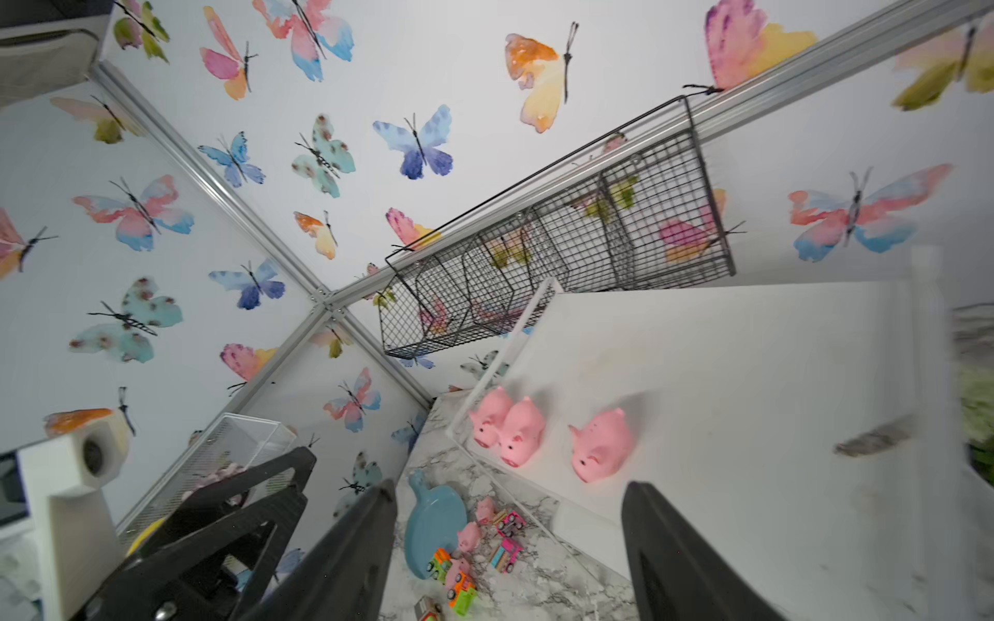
**Along the direction of approach, how far does the pig at (x=605, y=443) lie ahead of the tips in inches? Leave out the unit.**
4.2

**Which side would I find the pig at (x=605, y=443) on relative to my fingers, left or right?**
right

